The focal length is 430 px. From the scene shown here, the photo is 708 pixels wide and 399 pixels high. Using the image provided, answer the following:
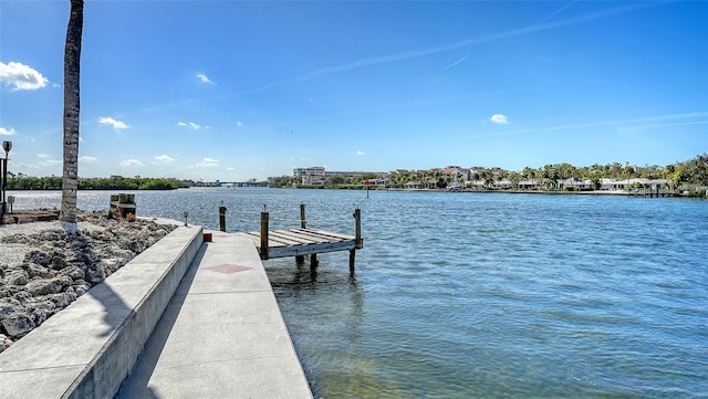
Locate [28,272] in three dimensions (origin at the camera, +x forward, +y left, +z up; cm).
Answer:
(582, 446, -100)

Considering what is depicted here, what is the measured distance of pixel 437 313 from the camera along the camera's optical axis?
34.0 ft

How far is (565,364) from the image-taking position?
749 cm

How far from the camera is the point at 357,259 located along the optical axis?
727 inches

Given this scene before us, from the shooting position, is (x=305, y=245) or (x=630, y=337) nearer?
(x=630, y=337)

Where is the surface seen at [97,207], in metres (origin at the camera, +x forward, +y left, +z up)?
(56.88, 34.27, -1.04)

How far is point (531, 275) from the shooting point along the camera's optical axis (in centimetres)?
1563

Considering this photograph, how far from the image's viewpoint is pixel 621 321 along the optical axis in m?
10.1

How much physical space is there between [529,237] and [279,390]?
28927 mm

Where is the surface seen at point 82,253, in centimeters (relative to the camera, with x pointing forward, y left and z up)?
(730, 466, -93)

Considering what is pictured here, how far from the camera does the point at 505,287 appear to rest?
13.4 metres

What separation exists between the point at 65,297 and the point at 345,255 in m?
14.4

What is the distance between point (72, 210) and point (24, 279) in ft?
20.0

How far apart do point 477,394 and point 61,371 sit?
543 cm

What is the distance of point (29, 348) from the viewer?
351 centimetres

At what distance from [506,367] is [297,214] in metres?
41.5

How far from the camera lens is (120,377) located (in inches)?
153

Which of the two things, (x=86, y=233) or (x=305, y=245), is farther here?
(x=305, y=245)

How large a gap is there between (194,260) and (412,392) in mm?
6208

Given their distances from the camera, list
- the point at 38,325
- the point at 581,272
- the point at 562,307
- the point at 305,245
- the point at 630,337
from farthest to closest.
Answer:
the point at 581,272 → the point at 305,245 → the point at 562,307 → the point at 630,337 → the point at 38,325

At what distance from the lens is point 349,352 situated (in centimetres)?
770

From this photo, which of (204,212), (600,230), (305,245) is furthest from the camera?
(204,212)

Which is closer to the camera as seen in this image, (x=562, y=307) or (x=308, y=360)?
(x=308, y=360)
